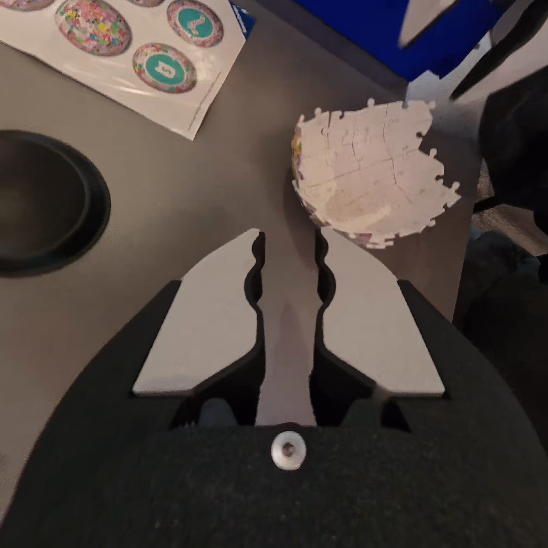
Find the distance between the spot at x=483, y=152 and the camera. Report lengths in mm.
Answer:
342
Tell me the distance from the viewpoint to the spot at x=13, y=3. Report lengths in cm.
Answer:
18.8
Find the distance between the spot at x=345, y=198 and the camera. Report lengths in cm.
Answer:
22.4
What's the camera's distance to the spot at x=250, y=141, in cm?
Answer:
23.6
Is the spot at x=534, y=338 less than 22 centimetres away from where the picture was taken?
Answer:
no
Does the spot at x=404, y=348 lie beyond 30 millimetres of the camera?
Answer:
yes
